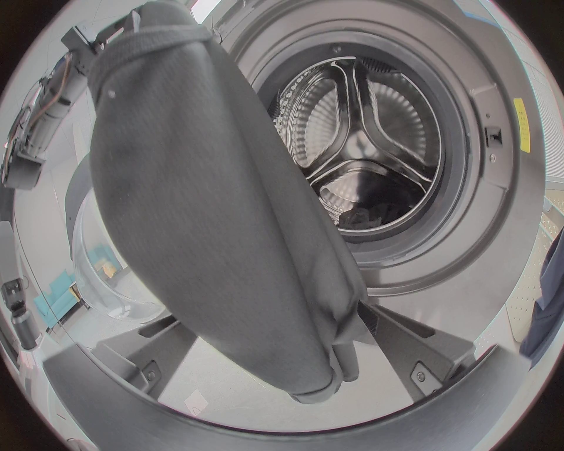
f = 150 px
<question>Checking: how far is point column 319, row 134 from my camera right now in meters?</question>
<answer>0.423 metres</answer>
<question>From point column 414, row 147, how far is point column 416, row 195 in meters?</question>
<answer>0.134 metres</answer>
<question>Of point column 353, row 235 and point column 378, row 143, which sits deeper in the scene?</question>
<answer>point column 378, row 143</answer>
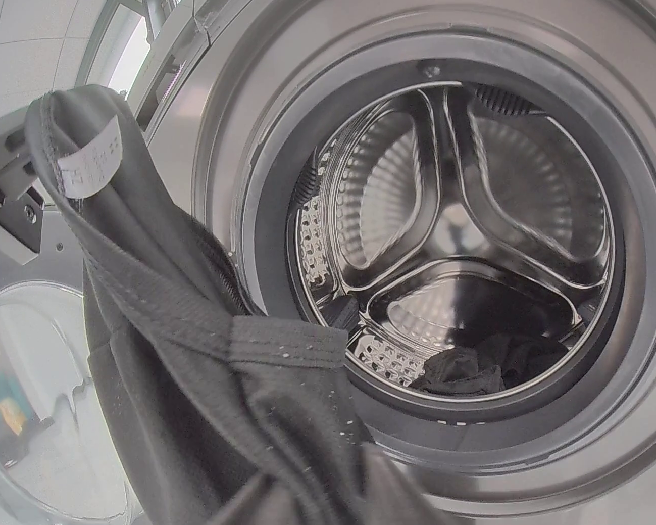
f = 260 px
<question>Checking: how far is point column 254, row 108 from my camera right now in meters?</question>
<answer>0.194 metres</answer>
<question>From point column 362, row 155, how far is point column 156, row 101 in meters?</question>
<answer>0.338 metres</answer>
<question>Of point column 309, row 97 and point column 541, row 286, which sits deeper in the scene?</question>
<answer>point column 541, row 286</answer>
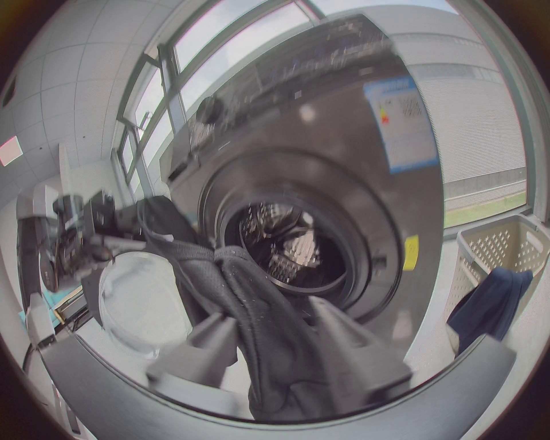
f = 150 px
<question>Checking: how far is point column 329, row 262 from my camera right now in meters?</question>
<answer>0.496 metres</answer>
<question>From point column 394, row 263, how far is point column 263, row 177 in meters?</question>
<answer>0.250 metres</answer>
<question>Of point column 374, row 127 and point column 263, row 177, which sits deeper in the scene?</question>
<answer>point column 263, row 177</answer>
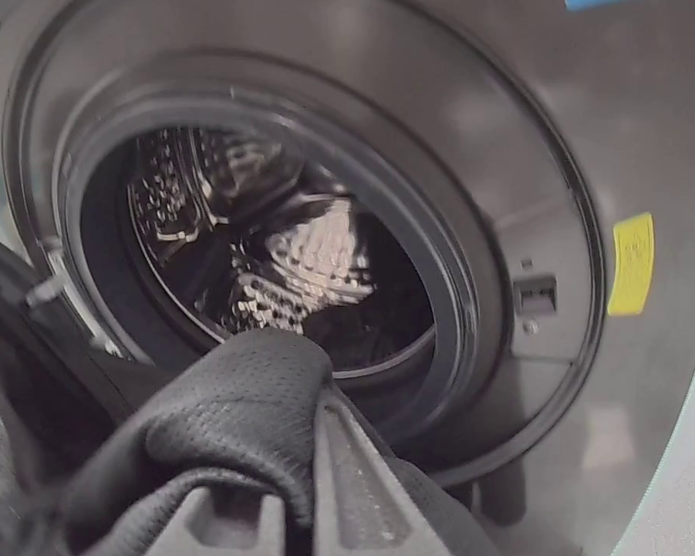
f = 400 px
<question>Checking: how far is point column 635, row 321 from my camera right now in meters?</question>
<answer>0.194 metres</answer>
<question>From point column 511, row 125, how far is point column 0, row 96 in meters?</question>
<answer>0.342 metres</answer>
<question>Of point column 511, row 125 and point column 143, row 92, which sits deeper in the scene?</question>
<answer>point column 143, row 92</answer>
